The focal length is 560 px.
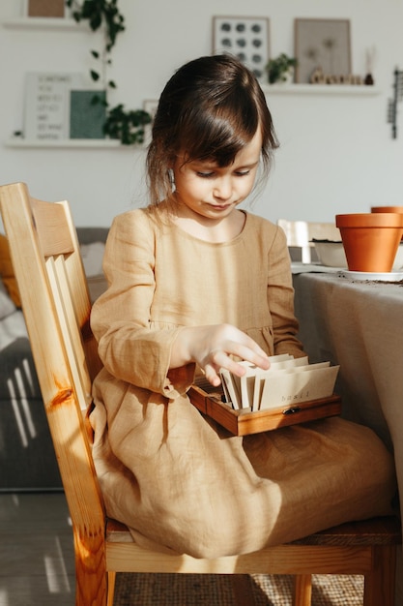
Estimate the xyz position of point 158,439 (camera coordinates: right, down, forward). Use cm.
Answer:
(-6, 18, 72)

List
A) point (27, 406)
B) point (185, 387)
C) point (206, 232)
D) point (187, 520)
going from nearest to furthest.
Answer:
point (187, 520), point (185, 387), point (206, 232), point (27, 406)

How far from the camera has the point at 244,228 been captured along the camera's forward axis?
3.47 ft

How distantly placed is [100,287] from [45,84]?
5.41 ft

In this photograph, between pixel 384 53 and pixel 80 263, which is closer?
pixel 80 263

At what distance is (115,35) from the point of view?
3.01m

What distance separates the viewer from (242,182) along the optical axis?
0.92 metres

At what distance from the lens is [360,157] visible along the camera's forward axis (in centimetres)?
321

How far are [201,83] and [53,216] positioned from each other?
32cm

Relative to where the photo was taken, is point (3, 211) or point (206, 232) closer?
point (3, 211)

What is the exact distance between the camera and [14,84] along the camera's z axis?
3.05 metres

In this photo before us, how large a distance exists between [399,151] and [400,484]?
2.93 meters

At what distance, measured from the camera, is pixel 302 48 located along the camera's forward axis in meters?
3.11

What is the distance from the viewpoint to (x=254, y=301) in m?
1.02

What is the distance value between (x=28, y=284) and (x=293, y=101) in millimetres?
2820

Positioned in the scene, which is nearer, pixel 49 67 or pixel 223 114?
pixel 223 114

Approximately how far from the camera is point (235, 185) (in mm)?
915

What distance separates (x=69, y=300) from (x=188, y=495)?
408 mm

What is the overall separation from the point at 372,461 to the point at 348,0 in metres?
3.14

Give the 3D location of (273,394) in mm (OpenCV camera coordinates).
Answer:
(91, 114, 697)

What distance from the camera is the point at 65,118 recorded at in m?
3.07

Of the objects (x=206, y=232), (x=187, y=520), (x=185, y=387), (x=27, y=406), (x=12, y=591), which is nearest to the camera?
(x=187, y=520)

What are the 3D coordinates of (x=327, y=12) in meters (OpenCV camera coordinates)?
(0.70, -1.62, 3.11)
